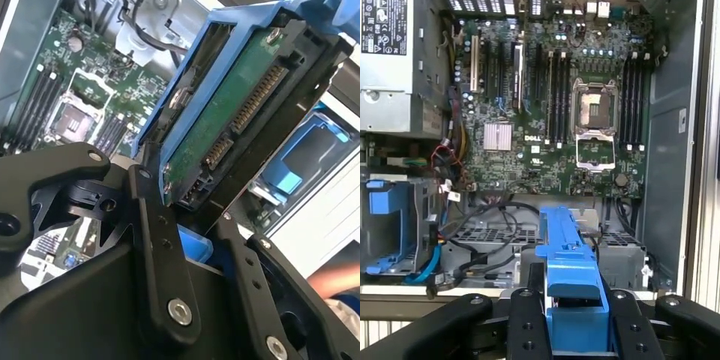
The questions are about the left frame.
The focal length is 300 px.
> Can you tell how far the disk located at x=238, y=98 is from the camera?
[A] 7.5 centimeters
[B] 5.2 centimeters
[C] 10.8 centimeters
[C]
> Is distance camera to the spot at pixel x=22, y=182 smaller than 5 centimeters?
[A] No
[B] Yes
[A]
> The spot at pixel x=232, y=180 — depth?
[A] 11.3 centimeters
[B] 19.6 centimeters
[A]
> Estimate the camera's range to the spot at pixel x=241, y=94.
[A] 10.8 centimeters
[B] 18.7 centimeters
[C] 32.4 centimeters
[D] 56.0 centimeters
[A]
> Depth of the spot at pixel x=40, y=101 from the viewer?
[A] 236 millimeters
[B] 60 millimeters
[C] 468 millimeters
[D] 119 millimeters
[C]
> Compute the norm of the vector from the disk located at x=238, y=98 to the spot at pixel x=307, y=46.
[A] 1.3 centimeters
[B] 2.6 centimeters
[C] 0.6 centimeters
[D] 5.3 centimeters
[B]
